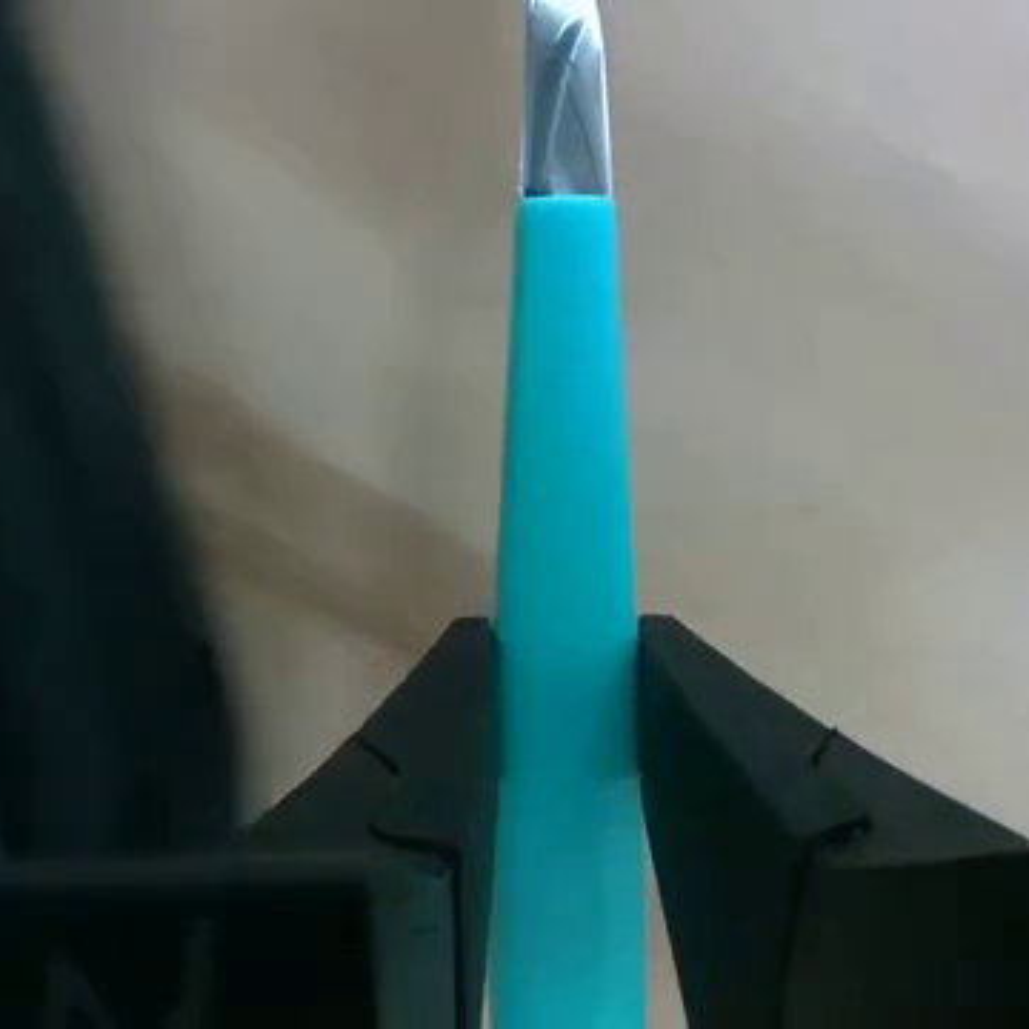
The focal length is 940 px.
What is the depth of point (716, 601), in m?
0.132
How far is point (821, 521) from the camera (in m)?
0.131
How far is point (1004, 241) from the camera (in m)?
0.127
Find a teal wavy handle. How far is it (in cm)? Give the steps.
Pixel: (567, 953)
Edges: (498, 613), (635, 613)
Size in pixels = 635 − 498 = 137 px
Actual size ≈ 1.4 cm
Distance = focal length × actual size / size in pixels = 940 × 1.4 / 137 = 9.6 cm
